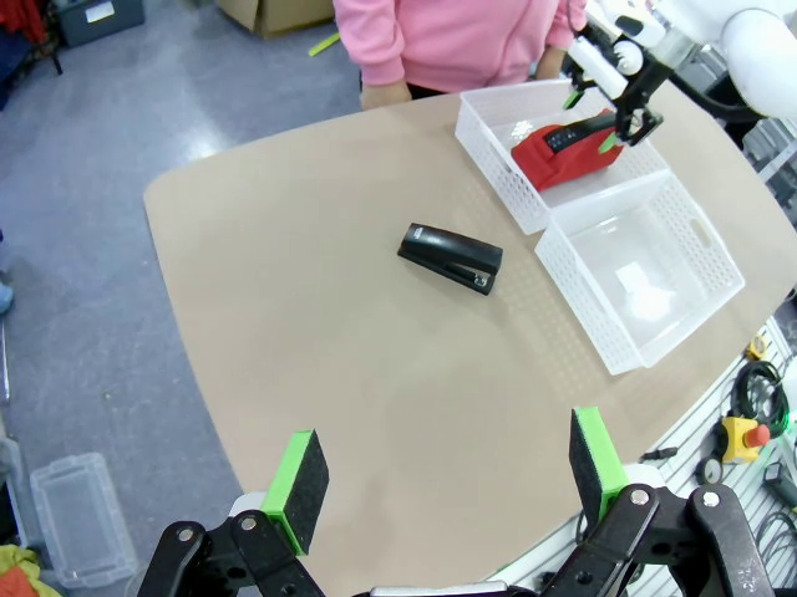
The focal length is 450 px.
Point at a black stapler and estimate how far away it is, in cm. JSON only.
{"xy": [466, 260], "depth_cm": 49.6}
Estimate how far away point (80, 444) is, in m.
1.14
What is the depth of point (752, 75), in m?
0.29
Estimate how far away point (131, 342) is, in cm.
131.8
